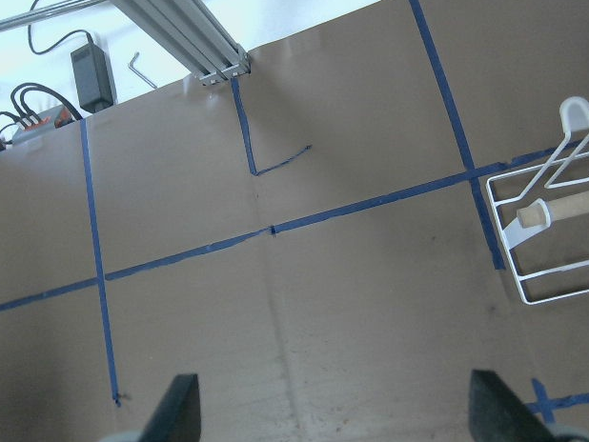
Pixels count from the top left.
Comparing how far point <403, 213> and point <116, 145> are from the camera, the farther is point <116, 145>.
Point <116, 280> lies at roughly 59.2cm from the camera.
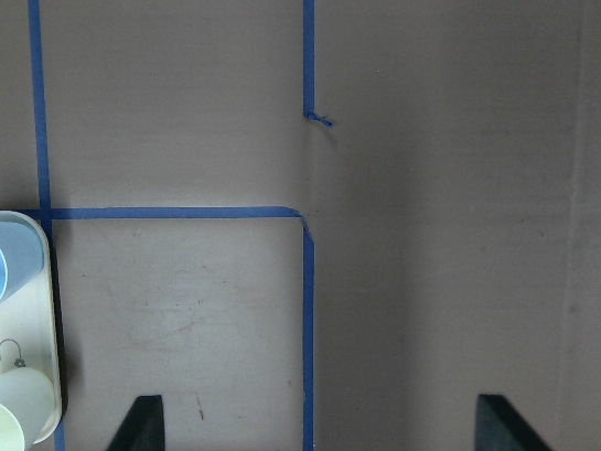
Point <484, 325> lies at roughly 48.2cm from the camera.
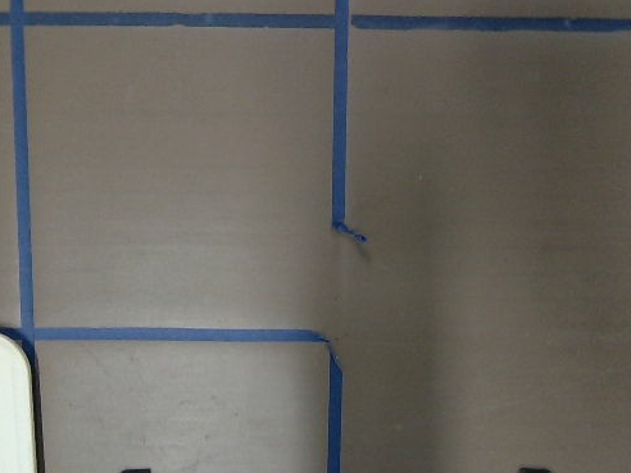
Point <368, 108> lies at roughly 45.2cm from the camera.
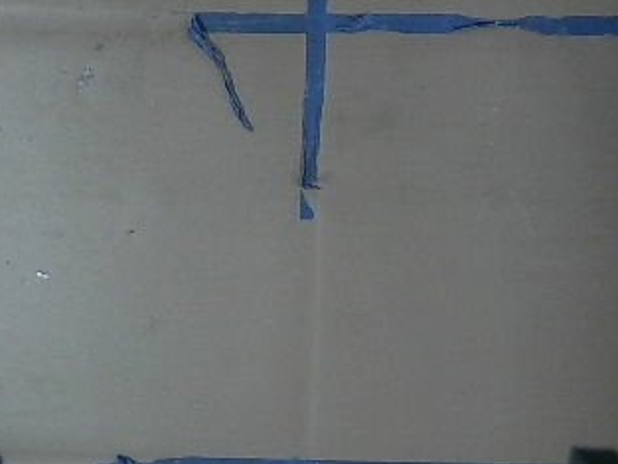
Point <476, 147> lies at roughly 48.2cm from the camera.
